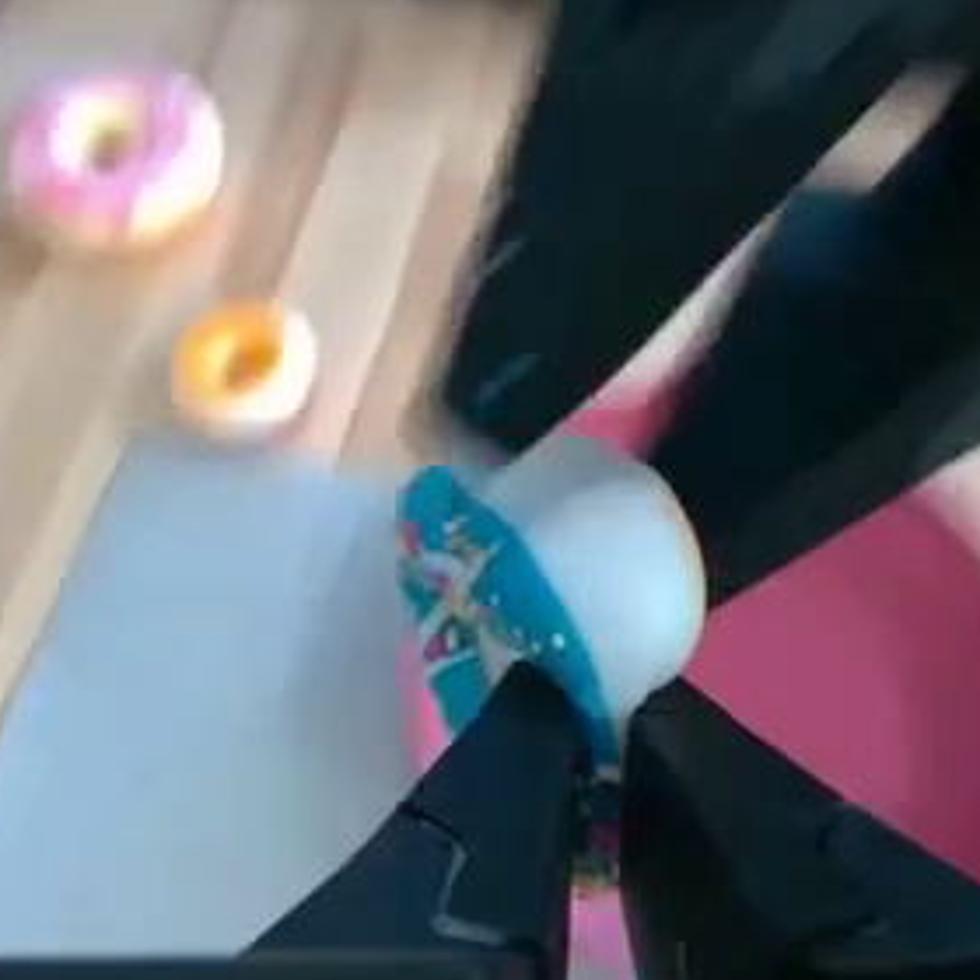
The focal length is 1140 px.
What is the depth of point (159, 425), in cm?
40.8
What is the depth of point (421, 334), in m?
0.434
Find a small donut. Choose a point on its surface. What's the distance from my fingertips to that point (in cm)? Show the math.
Where the fingertips would meet: at (613, 729), depth ≈ 10.9 cm
Small donut: at (124, 138), depth ≈ 44.7 cm
Forward = object depth - fingertip depth = 44.7 - 10.9 = 33.8 cm
Right of the fingertips ≈ -16.0 cm
Down from the fingertips ≈ -17.5 cm
Straight-line distance = √(forward² + right² + down²) = √(33.8² + (-16.0)² + (-17.5)²) = 41.3 cm
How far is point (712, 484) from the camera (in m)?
0.113
